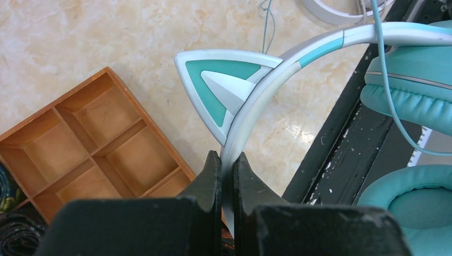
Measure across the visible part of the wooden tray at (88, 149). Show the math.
True size ≈ 17.5 cm
Edge pixels: (31, 202), (153, 122)
Apparent size = sqrt((153 - 31)^2 + (202 - 122)^2) = 146 px
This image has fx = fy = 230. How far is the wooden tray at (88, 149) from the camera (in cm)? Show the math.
Distance = focal length * true size / apparent size = 230 * 17.5 / 146 = 27.6 cm
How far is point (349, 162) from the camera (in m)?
0.374
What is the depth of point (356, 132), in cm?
38.4
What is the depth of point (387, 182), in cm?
17.6
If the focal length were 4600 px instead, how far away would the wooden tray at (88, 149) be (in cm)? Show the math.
Distance = focal length * true size / apparent size = 4600 * 17.5 / 146 = 551.4 cm
